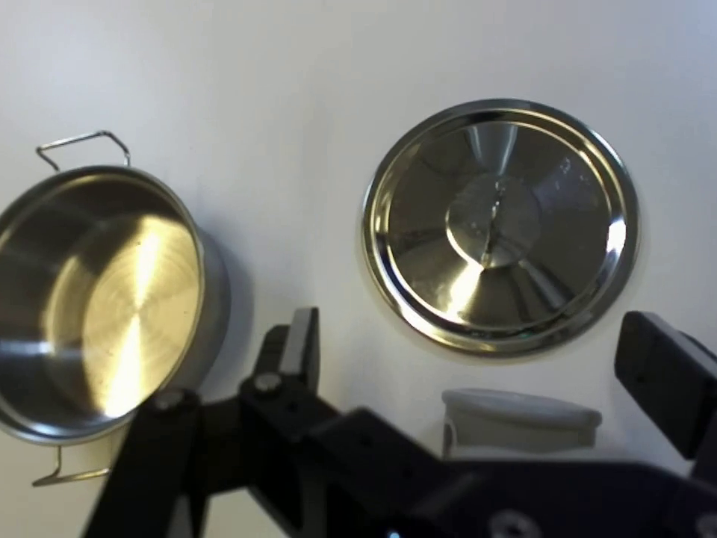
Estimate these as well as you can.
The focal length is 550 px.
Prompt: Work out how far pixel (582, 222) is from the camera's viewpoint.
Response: 197 mm

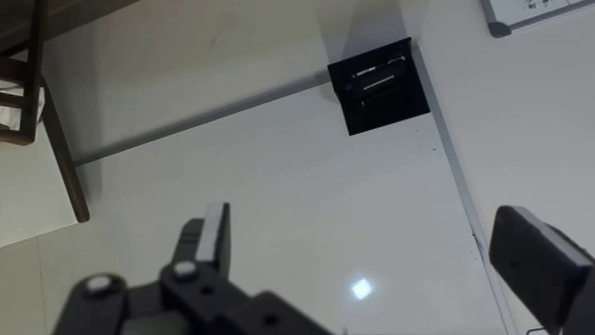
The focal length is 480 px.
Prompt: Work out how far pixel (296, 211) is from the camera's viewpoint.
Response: 1327 mm

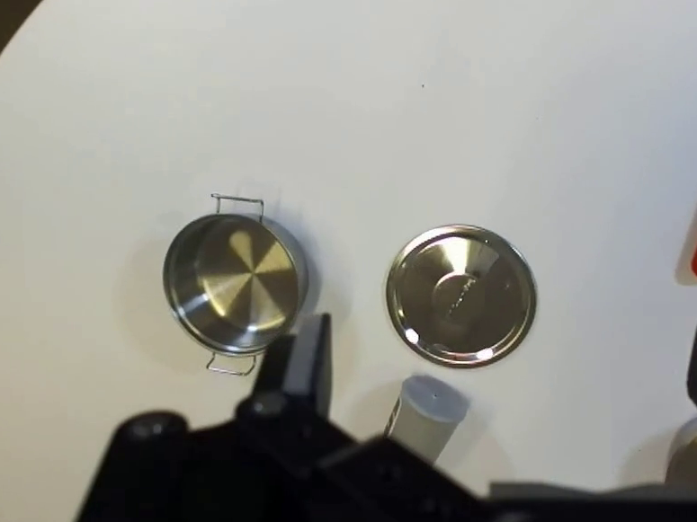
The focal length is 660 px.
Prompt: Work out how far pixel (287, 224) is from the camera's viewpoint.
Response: 466 mm

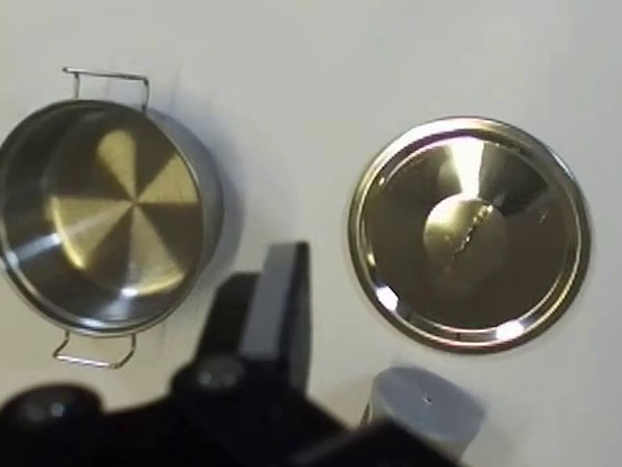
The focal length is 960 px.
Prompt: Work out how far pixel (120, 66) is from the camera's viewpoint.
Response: 427 mm

